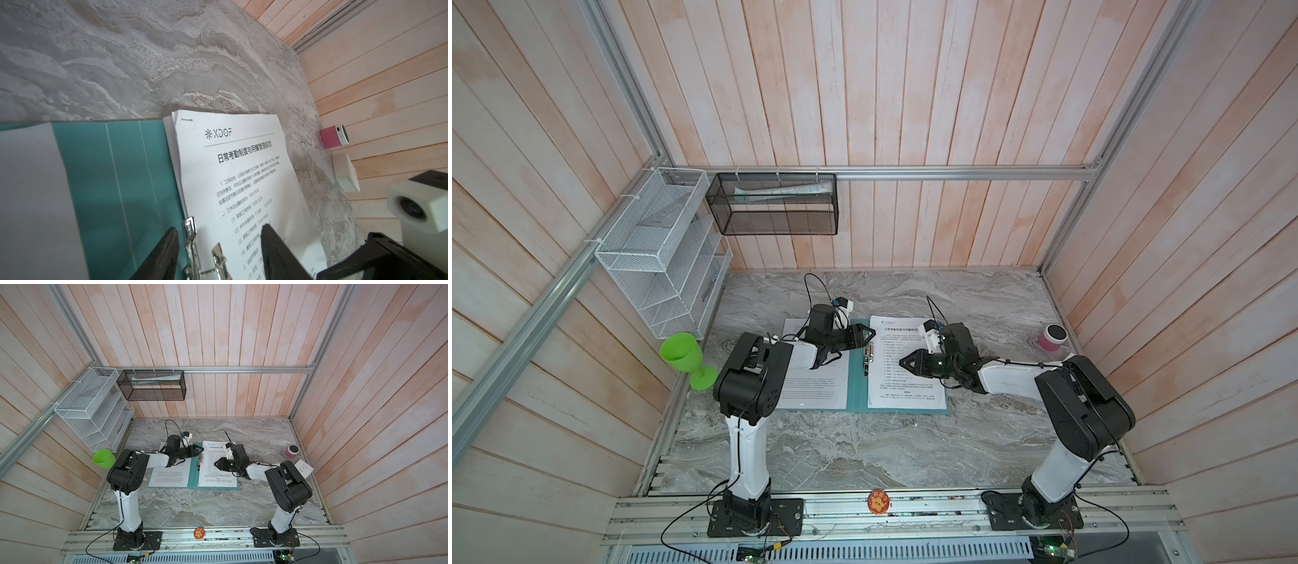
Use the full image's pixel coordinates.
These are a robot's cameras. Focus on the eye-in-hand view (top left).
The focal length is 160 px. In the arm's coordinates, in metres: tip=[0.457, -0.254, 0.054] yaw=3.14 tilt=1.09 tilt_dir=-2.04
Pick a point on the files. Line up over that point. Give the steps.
Files: pixel (242, 170)
Going straight down, the gripper lands at: (196, 233)
Gap right in the picture ≈ 0.065 m
Gap up in the picture ≈ 0.057 m
Picture right, in the arm's axes = (cos(yaw), sin(yaw)) = (cos(3.14), sin(3.14)) = (-1.000, 0.002)
Picture up, in the arm's axes = (-sin(yaw), cos(yaw)) = (-0.002, -1.000)
Move = gap right * picture right + gap up * picture up = 0.065 * (-1.000, 0.002) + 0.057 * (-0.002, -1.000) = (-0.065, -0.057) m
New position = tip + move = (0.457, -0.254) + (-0.065, -0.057) = (0.392, -0.311) m
Distance to move = sqrt((-0.065)^2 + (-0.057)^2) = 0.086 m
Lined up before moving (within 0.02 m)? 0.086 >= 0.02, so no
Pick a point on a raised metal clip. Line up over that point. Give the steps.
Raised metal clip: pixel (190, 230)
Going straight down, the gripper lands at: (196, 233)
Gap right in the picture ≈ -0.005 m
Gap up in the picture ≈ 0.002 m
Picture right, in the arm's axes = (cos(yaw), sin(yaw)) = (cos(3.14), sin(3.14)) = (-1.000, 0.002)
Picture up, in the arm's axes = (-sin(yaw), cos(yaw)) = (-0.002, -1.000)
Move = gap right * picture right + gap up * picture up = -0.005 * (-1.000, 0.002) + 0.002 * (-0.002, -1.000) = (0.005, -0.002) m
New position = tip + move = (0.457, -0.254) + (0.005, -0.002) = (0.462, -0.256) m
Distance to move = sqrt(0.005^2 + (-0.002)^2) = 0.005 m
Lined up before moving (within 0.02 m)? 0.005 < 0.02, so yes
